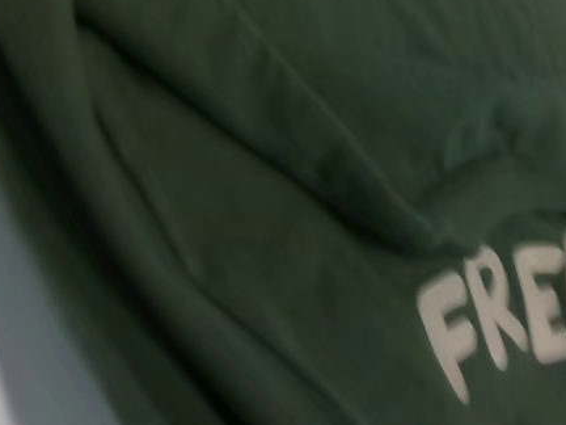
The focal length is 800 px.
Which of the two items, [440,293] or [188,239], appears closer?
[188,239]

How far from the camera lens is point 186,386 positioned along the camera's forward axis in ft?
0.725

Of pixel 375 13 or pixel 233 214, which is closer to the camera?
pixel 233 214

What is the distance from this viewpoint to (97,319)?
0.209m

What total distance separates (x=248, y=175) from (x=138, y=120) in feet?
0.147

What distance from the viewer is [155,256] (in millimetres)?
220

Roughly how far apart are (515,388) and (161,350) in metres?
0.190

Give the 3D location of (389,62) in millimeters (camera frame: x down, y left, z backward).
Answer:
(-62, -44, -335)

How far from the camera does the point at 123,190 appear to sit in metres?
0.220

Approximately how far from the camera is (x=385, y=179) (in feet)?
1.013

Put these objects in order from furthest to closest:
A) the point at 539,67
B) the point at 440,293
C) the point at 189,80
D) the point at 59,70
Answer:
the point at 539,67
the point at 440,293
the point at 189,80
the point at 59,70

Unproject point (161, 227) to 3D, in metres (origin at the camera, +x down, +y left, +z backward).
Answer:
(0.004, 0.035, -0.231)

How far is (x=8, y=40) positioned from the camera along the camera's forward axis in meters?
0.206

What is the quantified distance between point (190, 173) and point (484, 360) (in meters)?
0.161

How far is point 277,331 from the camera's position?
0.249 meters

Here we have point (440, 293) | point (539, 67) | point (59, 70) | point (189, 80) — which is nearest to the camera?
point (59, 70)

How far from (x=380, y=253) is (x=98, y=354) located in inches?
5.06

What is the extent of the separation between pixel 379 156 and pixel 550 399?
14.6 cm

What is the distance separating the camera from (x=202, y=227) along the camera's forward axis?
0.242 meters

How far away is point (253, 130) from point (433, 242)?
0.320ft

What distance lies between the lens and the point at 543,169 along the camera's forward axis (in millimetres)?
413

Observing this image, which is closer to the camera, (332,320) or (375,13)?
(332,320)

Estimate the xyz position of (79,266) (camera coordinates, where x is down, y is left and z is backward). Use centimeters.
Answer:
(1.4, 5.4, -21.0)
